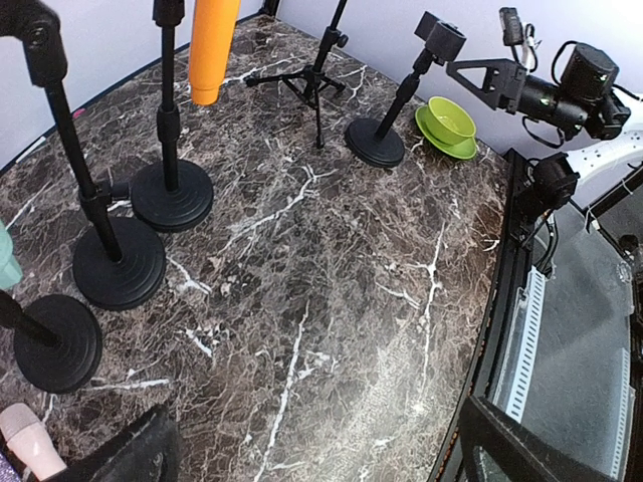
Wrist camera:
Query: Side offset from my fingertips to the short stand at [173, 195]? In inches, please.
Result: 6.9 to the left
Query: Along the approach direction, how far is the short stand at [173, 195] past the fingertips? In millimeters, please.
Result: 323
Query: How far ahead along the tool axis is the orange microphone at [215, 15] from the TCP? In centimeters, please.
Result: 18.2
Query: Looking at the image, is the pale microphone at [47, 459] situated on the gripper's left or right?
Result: left
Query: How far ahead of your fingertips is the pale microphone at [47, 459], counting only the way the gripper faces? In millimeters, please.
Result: 46
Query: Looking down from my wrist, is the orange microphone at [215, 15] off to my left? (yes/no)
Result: yes
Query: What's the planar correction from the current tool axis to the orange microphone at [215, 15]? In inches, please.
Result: 2.8 to the left, then 5.9 up
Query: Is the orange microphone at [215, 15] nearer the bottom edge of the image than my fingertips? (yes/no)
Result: no
